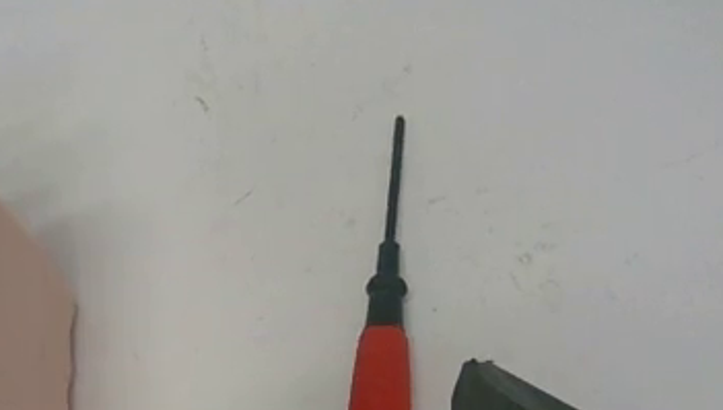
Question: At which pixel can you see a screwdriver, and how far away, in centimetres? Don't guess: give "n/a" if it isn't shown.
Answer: (382, 345), 34.4 cm

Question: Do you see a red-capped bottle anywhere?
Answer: No

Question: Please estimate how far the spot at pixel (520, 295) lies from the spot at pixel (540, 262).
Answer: About 1.6 cm

